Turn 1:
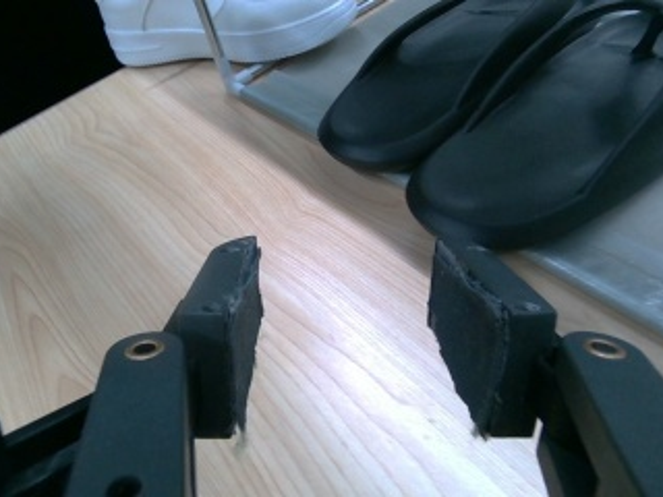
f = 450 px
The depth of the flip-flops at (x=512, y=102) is 29.1 cm.
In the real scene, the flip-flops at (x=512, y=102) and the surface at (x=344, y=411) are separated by 21.6 cm, point to point.
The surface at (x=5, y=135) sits 44.1 cm from the camera.
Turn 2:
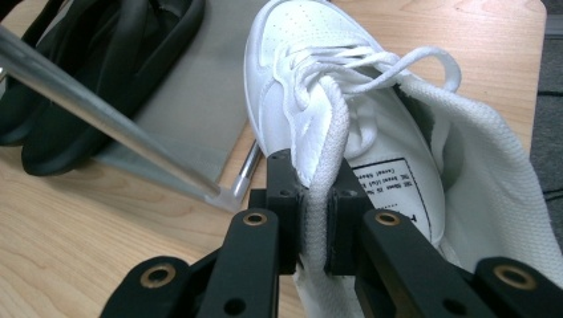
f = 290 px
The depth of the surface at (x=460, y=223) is 13.1 cm.
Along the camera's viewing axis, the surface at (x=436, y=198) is 13.9 cm out.
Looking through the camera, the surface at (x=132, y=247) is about 24.0 cm away.
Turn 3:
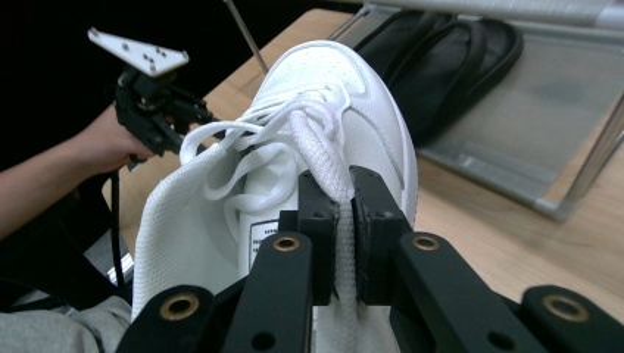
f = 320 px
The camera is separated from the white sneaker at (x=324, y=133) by 10.8 cm.
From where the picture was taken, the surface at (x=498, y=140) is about 36.6 cm away.
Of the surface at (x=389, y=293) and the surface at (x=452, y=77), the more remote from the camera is the surface at (x=452, y=77).
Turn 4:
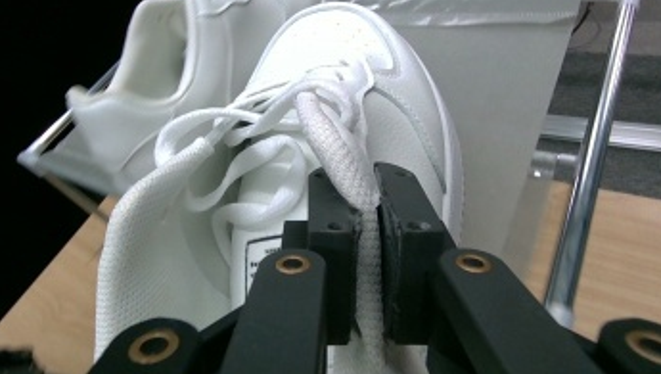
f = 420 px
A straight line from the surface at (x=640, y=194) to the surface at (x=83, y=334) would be 124.5 cm long.
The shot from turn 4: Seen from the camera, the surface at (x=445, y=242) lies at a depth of 7.8 cm.
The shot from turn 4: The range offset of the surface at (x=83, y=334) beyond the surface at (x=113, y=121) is 28.5 cm.
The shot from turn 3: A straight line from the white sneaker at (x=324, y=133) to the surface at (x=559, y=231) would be 29.8 cm long.
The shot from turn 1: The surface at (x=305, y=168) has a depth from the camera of 33.4 cm.
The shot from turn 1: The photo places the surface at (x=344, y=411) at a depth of 21.8 cm.
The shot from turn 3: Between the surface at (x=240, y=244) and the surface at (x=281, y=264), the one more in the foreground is the surface at (x=281, y=264).
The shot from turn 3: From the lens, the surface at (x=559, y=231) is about 29.2 cm away.
